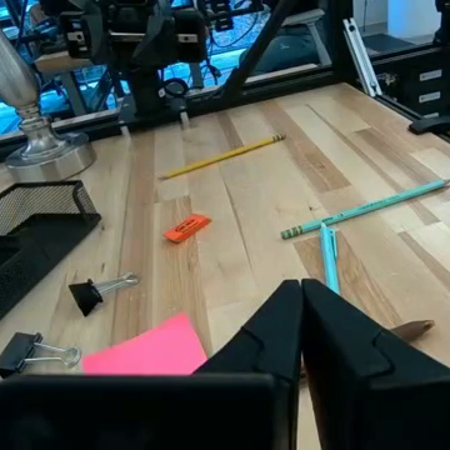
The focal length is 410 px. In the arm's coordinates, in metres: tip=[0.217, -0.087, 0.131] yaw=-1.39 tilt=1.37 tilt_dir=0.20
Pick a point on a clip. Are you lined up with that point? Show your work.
Clip: pixel (14, 360)
Going straight down, the gripper lands: below the image
Error right in the image: about -0.216 m
Error up in the image: about 0.117 m
Image right, in the arm's axes = (cos(yaw), sin(yaw)) = (cos(-1.39), sin(-1.39)) = (0.180, -0.984)
Image up, in the arm's axes = (-sin(yaw), cos(yaw)) = (0.984, 0.180)
Move = error right * image right + error up * image up = -0.216 * (0.180, -0.984) + 0.117 * (0.984, 0.180) = (0.076, 0.234) m
Goal = tip + move = (0.217, -0.087) + (0.076, 0.234) = (0.293, 0.147) m
Length of the move = sqrt(0.076^2 + 0.234^2) = 0.246 m
Lined up (within 0.02 m)? 0.246 >= 0.02, so no
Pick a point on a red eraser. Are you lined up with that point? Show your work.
Red eraser: pixel (196, 220)
Going straight down, the gripper lands: below the image
Error right in the image: about -0.102 m
Error up in the image: about 0.287 m
Image right, in the arm's axes = (cos(yaw), sin(yaw)) = (cos(-1.39), sin(-1.39)) = (0.180, -0.984)
Image up, in the arm's axes = (-sin(yaw), cos(yaw)) = (0.984, 0.180)
Move = error right * image right + error up * image up = -0.102 * (0.180, -0.984) + 0.287 * (0.984, 0.180) = (0.264, 0.152) m
Goal = tip + move = (0.217, -0.087) + (0.264, 0.152) = (0.481, 0.065) m
Length of the move = sqrt(0.264^2 + 0.152^2) = 0.305 m
Lined up (within 0.02 m)? 0.305 >= 0.02, so no
